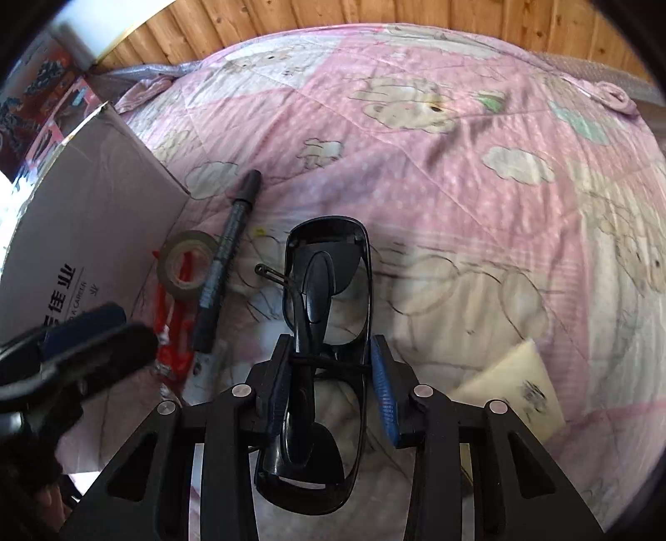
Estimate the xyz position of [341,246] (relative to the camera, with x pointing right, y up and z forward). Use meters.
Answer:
(0.006, 0.015, 0.126)

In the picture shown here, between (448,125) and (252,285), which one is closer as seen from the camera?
(252,285)

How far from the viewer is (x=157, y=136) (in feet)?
0.921

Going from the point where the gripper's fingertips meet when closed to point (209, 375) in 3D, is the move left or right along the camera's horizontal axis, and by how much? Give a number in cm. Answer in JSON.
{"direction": "left", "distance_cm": 7.2}

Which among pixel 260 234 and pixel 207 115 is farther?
pixel 207 115

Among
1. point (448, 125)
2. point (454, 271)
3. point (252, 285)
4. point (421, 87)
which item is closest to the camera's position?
point (454, 271)

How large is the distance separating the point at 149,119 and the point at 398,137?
0.471m

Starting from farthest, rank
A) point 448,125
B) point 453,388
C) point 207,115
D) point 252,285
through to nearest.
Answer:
point 207,115 → point 448,125 → point 252,285 → point 453,388

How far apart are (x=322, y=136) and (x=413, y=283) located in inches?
5.60

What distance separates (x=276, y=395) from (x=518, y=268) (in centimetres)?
14.6

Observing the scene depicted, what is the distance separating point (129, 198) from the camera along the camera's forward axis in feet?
0.454

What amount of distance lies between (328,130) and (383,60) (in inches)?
6.93

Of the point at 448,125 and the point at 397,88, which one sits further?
the point at 397,88

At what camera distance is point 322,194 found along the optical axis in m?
0.167

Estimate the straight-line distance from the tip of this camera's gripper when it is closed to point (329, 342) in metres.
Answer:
0.003

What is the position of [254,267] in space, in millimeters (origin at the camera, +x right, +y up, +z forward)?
(-47, 5, 155)

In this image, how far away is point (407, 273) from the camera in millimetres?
137

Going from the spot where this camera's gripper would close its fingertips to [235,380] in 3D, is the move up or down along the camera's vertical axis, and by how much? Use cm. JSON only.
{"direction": "down", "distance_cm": 2.5}

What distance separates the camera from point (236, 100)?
256mm

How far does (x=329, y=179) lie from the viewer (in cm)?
17.1

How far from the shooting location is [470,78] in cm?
20.2

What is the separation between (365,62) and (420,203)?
0.806ft

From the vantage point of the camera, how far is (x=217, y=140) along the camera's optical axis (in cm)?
22.5

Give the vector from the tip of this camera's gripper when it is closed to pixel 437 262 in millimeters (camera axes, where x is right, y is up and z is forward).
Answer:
(59, 44, 7)

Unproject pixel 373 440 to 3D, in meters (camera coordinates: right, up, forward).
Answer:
(0.022, -0.083, 0.109)

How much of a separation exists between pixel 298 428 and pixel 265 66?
44.6 centimetres

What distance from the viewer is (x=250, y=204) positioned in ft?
0.559
